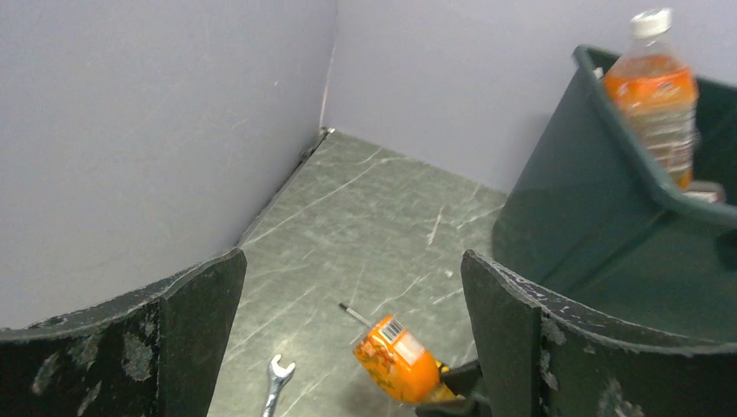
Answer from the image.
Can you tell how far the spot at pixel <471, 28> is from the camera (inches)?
around 25.3 inches

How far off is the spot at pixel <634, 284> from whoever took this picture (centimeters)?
around 37.4 centimeters

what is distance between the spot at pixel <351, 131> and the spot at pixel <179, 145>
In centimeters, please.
around 49.7 centimeters

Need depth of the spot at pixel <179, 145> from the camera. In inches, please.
around 15.5 inches

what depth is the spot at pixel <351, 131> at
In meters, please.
around 0.852 meters

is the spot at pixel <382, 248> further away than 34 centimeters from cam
yes

